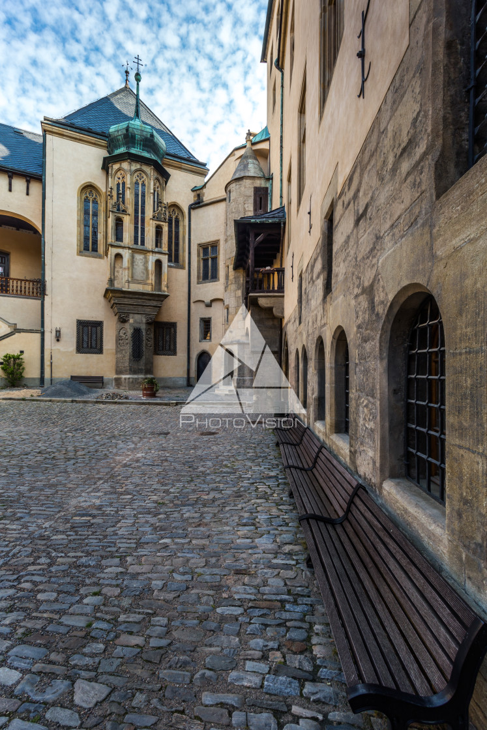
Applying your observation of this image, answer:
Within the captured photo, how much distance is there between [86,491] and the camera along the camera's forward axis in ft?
16.5

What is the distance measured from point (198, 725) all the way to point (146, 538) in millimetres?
2063

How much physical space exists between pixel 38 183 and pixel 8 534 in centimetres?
2405

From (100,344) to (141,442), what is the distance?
15461 mm

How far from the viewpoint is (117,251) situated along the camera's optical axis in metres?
21.1

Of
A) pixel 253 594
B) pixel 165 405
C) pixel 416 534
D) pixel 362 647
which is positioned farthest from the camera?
pixel 165 405

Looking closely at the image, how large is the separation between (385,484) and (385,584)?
832 mm

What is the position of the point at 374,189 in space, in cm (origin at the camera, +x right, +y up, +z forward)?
(105, 141, 308)

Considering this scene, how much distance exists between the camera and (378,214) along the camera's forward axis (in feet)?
9.78

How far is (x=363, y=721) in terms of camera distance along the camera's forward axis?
1752mm

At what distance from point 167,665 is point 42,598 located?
1.15 metres

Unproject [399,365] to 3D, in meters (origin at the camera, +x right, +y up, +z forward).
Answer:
(1.16, 0.00, 2.86)

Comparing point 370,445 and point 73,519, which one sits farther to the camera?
point 73,519

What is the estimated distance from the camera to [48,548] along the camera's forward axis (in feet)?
11.2

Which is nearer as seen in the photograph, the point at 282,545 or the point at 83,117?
the point at 282,545

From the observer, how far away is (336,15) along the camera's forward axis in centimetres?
557

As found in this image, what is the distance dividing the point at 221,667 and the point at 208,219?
2540cm

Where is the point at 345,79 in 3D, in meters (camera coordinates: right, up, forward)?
(1.12, 3.13, 4.19)

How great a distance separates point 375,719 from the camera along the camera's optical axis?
69.7 inches

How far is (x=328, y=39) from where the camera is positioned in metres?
5.77

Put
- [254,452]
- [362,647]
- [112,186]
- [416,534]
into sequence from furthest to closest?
[112,186] → [254,452] → [416,534] → [362,647]

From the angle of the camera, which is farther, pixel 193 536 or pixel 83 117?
pixel 83 117

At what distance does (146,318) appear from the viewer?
21422 millimetres
